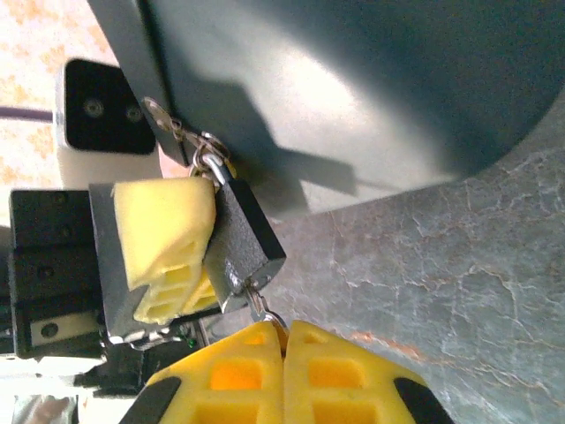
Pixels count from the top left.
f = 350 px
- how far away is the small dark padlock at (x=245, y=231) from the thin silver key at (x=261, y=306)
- Approx. 0.9 in
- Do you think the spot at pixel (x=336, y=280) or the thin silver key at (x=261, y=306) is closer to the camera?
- The thin silver key at (x=261, y=306)
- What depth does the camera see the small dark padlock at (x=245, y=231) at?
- Approx. 3.9 in
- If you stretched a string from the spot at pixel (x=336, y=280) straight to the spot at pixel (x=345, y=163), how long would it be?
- Approx. 6.1 in
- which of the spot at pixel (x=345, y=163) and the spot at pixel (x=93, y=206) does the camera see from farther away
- The spot at pixel (x=93, y=206)
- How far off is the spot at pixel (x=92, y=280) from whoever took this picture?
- Approx. 5.8 in
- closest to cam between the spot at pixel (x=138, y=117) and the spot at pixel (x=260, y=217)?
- The spot at pixel (x=260, y=217)
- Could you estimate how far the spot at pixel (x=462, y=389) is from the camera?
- Approx. 5.4 in
